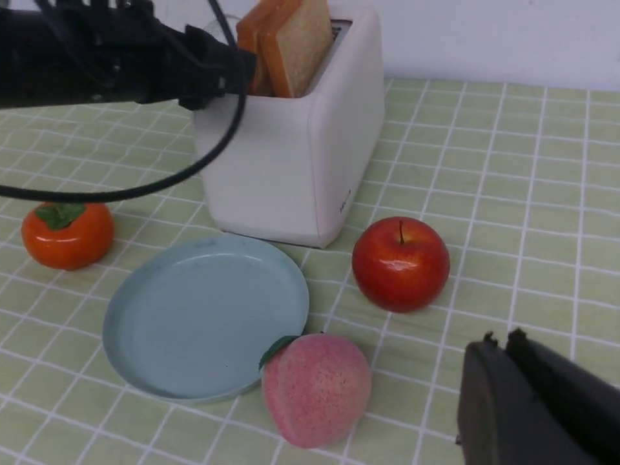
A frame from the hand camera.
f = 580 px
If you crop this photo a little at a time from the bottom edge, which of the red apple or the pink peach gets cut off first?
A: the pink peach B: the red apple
A
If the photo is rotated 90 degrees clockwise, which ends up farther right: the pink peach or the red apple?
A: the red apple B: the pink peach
A
